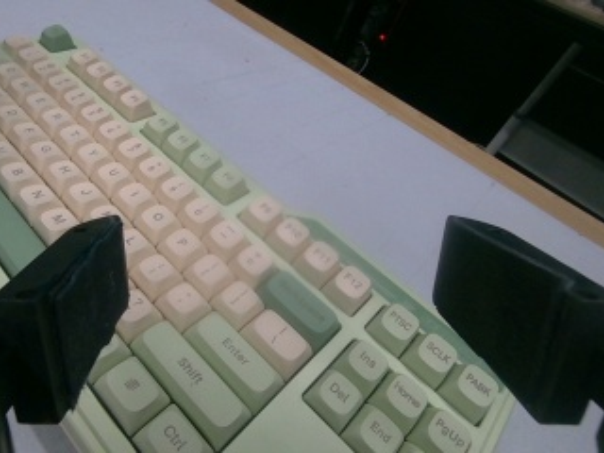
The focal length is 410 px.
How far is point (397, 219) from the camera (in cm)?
29.9
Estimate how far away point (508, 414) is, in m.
0.173
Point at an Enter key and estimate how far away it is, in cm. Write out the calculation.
Position in the image: (231, 353)
Edge pixels: (201, 321), (269, 397)
Span in the image = √((269 − 201)² + (397 − 321)²) = 102 px
Physical span ≈ 3.9 cm
Depth = focal length × physical span ÷ span in the image = 410 × 3.9 ÷ 102 = 15.7 cm
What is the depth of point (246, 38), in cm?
47.0
